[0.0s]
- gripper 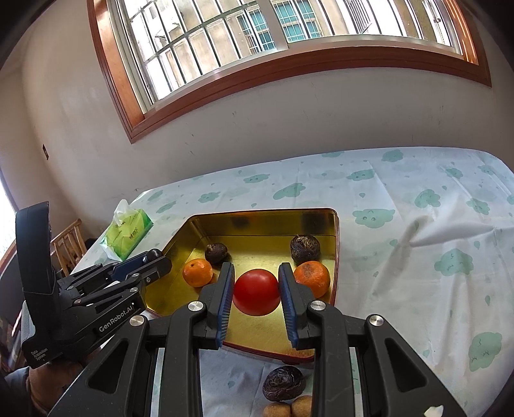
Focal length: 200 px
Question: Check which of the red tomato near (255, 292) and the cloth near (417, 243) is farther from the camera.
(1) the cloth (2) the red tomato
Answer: 1

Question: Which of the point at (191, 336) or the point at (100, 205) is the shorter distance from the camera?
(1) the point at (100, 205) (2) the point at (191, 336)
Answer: 2

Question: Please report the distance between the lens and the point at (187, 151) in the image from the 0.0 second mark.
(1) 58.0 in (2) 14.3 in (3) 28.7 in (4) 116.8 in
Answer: 3

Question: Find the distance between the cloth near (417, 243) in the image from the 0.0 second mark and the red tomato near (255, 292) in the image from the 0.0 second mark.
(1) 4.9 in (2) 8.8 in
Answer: 2

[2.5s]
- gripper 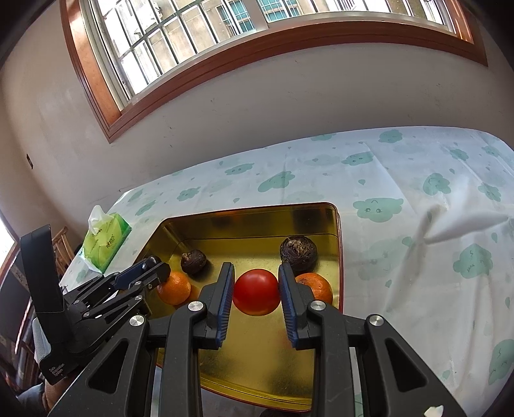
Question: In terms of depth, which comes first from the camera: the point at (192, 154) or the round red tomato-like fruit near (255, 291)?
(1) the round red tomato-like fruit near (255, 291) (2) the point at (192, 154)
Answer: 1

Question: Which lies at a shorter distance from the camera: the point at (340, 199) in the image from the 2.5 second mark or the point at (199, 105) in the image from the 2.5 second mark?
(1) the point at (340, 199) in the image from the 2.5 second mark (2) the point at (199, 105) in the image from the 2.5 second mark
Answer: 1

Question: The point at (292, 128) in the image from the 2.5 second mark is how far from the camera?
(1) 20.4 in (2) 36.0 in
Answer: 1

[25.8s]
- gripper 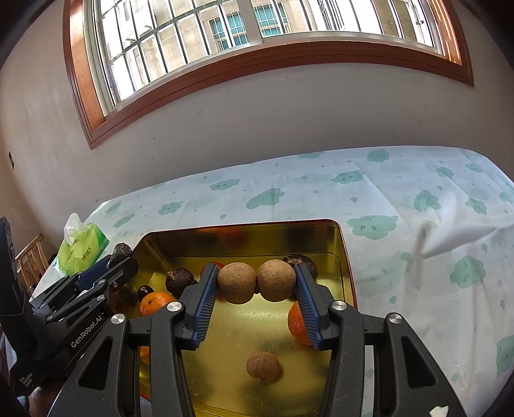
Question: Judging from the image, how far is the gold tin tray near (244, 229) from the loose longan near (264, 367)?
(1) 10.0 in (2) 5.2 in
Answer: 2

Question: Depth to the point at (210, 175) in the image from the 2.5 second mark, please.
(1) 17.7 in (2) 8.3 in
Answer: 1

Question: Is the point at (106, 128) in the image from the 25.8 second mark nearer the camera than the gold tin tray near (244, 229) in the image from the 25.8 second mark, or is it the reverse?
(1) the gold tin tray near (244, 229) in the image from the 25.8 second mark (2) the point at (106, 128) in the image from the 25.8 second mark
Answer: 1

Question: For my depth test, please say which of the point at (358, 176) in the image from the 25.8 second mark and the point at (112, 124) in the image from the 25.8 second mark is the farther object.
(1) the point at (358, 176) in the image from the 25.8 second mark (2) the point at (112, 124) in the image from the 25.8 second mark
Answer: 2

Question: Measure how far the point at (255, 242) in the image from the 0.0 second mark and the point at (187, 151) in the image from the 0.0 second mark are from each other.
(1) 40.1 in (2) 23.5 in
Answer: 2

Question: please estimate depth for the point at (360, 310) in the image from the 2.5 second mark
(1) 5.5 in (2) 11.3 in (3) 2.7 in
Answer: 1

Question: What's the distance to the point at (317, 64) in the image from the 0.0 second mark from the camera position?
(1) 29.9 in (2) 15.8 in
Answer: 2

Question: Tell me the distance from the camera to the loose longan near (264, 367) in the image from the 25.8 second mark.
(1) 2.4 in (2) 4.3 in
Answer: 2

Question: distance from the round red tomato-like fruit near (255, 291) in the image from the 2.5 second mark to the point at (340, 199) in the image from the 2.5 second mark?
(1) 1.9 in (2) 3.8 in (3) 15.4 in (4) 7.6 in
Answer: 4

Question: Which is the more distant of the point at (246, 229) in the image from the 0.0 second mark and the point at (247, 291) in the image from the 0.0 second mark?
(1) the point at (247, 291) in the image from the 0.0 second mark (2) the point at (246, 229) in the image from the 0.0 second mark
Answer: 2

